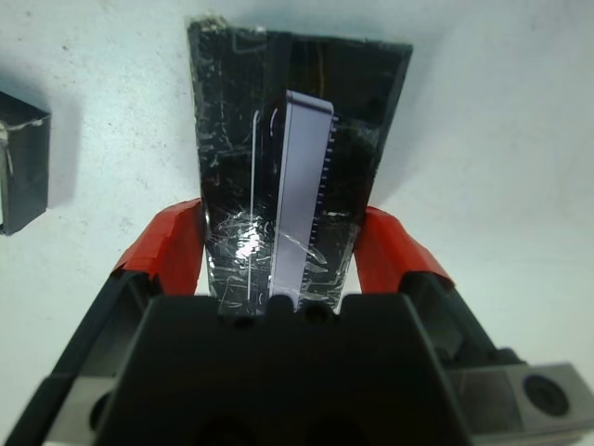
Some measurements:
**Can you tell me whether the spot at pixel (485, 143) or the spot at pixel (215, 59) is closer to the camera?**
Between the spot at pixel (485, 143) and the spot at pixel (215, 59), the one that comes first in depth is the spot at pixel (215, 59).

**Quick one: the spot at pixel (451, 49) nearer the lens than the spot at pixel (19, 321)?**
Yes.

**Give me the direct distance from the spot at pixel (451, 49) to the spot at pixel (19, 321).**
Measured in 3D, the distance from the spot at pixel (451, 49) to the spot at pixel (19, 321) is 0.281 meters.

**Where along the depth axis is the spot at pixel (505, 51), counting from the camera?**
Measured from the camera, the spot at pixel (505, 51) is 0.084 meters away.

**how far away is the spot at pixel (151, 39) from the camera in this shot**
In camera coordinates, the spot at pixel (151, 39) has a depth of 0.090 meters.

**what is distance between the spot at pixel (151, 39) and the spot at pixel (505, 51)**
Between the spot at pixel (151, 39) and the spot at pixel (505, 51), the distance is 0.112 meters.

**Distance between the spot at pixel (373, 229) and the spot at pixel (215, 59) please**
The distance of the spot at pixel (373, 229) from the spot at pixel (215, 59) is about 0.071 meters.

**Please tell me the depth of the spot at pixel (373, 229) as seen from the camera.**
The spot at pixel (373, 229) sits 0.097 meters from the camera.

